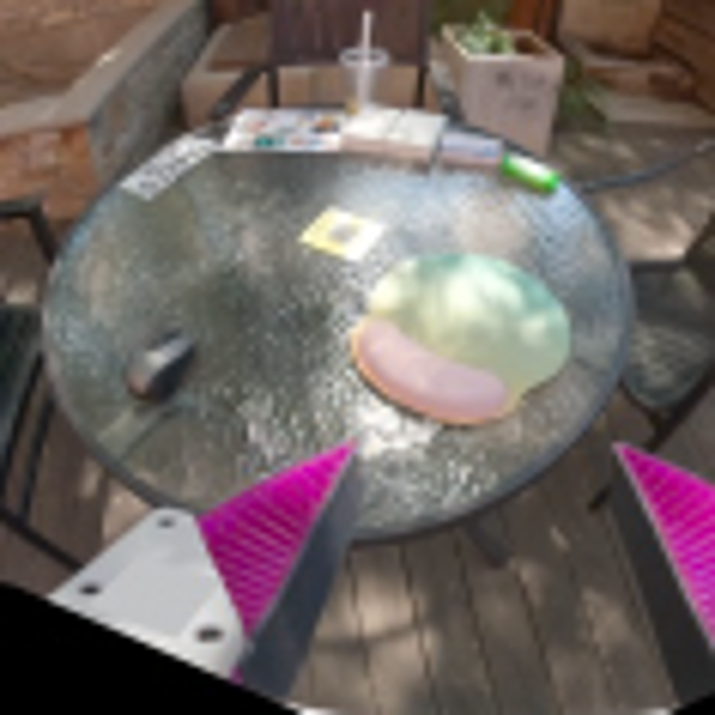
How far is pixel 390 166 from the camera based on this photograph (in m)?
0.79

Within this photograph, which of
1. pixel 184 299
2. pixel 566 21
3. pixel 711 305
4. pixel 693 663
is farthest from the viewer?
pixel 566 21

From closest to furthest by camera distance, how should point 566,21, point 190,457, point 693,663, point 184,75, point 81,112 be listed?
point 693,663 < point 190,457 < point 81,112 < point 184,75 < point 566,21

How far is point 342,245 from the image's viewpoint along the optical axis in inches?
26.42

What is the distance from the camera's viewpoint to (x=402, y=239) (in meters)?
0.67

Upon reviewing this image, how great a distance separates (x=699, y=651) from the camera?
6.6cm

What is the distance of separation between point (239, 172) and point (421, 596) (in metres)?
0.91

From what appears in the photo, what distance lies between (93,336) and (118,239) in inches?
6.97

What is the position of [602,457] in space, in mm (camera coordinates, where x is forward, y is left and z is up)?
(1251, -611, -278)

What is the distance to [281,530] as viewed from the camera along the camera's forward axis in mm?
118

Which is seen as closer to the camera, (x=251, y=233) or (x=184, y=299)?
(x=184, y=299)

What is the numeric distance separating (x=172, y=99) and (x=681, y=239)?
260.8cm

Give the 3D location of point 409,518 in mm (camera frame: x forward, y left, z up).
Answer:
(441, -38, -139)

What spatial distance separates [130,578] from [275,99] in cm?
163.2

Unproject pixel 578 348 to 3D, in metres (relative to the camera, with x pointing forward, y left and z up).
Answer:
(0.548, -0.240, 0.006)

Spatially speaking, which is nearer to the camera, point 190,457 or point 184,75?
point 190,457

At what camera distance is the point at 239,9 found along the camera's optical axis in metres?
2.85

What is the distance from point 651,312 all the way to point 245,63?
2.23 meters

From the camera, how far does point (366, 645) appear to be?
100.8 centimetres

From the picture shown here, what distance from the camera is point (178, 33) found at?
95.34 inches

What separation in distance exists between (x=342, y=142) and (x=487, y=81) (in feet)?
4.45

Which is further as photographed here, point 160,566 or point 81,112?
point 81,112

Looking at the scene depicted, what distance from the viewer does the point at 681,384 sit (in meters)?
0.92
